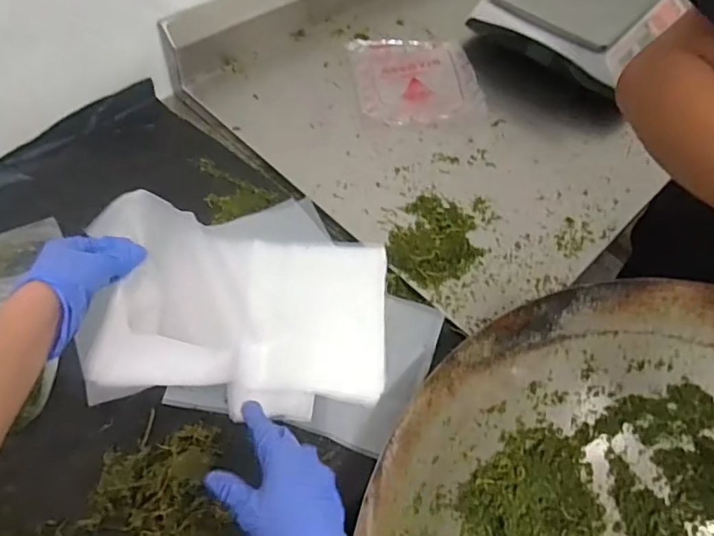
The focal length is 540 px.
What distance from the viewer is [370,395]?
63.5 centimetres

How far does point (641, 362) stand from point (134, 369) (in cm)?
65.0

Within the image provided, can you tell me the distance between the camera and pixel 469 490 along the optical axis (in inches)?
25.68

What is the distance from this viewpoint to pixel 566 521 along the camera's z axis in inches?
27.13

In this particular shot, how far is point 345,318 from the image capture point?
0.690 metres

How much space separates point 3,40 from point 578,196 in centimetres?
84.8

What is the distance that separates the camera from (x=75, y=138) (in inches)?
32.88

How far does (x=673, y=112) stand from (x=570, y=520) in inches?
19.66

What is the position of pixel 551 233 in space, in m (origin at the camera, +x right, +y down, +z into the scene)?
(0.282, -0.050, 0.794)

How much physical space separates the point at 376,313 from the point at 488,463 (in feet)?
0.753

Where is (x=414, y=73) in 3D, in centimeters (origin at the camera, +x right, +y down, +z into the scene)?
(10.2, -34.5, 96.3)

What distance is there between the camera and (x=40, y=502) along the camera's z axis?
0.539 metres

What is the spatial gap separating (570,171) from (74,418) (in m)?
0.778

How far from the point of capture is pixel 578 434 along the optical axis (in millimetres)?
736

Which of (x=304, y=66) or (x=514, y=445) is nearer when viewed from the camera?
(x=514, y=445)

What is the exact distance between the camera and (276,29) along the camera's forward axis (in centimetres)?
102.9

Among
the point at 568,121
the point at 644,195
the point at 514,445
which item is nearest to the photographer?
the point at 514,445

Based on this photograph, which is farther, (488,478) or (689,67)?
(488,478)

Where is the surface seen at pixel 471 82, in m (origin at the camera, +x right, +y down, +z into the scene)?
(0.197, -0.319, 0.938)

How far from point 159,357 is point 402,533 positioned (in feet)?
1.089

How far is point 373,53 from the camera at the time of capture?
0.991 metres

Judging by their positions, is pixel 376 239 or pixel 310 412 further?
pixel 376 239

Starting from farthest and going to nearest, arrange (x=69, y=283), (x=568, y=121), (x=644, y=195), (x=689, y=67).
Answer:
(x=568, y=121), (x=644, y=195), (x=689, y=67), (x=69, y=283)
